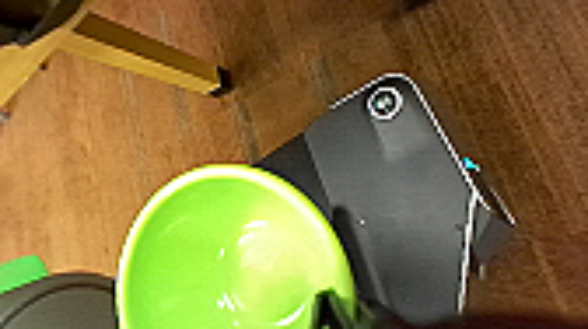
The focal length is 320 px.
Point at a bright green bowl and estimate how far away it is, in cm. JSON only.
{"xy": [232, 257], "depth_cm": 17.8}
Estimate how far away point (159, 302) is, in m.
0.158
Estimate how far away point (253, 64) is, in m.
1.071
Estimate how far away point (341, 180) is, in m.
0.574
